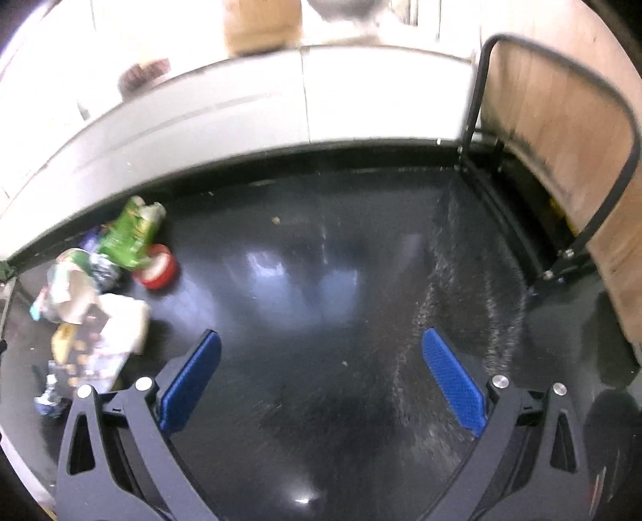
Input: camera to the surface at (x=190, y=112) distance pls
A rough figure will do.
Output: 22 cm
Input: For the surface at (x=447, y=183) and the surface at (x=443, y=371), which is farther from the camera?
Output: The surface at (x=447, y=183)
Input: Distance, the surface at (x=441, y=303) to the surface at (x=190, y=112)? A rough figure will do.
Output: 33 cm
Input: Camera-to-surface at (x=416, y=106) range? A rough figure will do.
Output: 24 cm
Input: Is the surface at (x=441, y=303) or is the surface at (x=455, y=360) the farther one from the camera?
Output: The surface at (x=441, y=303)
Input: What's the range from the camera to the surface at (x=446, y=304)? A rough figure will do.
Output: 20 cm
